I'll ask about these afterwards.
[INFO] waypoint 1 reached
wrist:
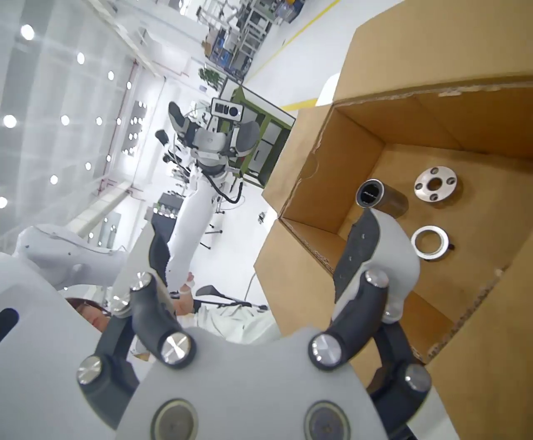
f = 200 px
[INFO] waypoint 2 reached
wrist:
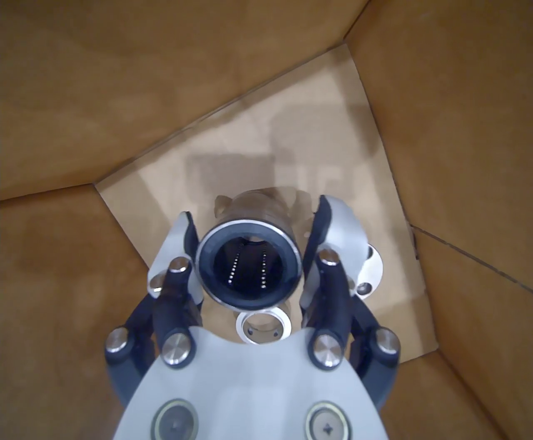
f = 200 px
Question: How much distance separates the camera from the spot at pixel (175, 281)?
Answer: Approximately 8.2 cm.

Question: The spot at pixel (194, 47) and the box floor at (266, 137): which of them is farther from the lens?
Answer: The box floor at (266, 137).

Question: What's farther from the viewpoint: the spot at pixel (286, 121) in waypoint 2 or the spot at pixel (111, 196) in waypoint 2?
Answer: The spot at pixel (111, 196) in waypoint 2.

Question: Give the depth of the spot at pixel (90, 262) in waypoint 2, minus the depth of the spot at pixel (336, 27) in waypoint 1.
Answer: -190.8 cm.

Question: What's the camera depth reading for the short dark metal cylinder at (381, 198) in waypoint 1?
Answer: Approximately 31.0 cm.

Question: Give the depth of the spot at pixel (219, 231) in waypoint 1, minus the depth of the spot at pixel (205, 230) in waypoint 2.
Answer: 339.1 cm.

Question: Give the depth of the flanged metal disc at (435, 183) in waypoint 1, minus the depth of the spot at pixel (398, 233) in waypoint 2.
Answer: 14.0 cm.

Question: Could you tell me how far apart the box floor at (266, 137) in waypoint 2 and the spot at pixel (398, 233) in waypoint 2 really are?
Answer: Approximately 13.0 cm.

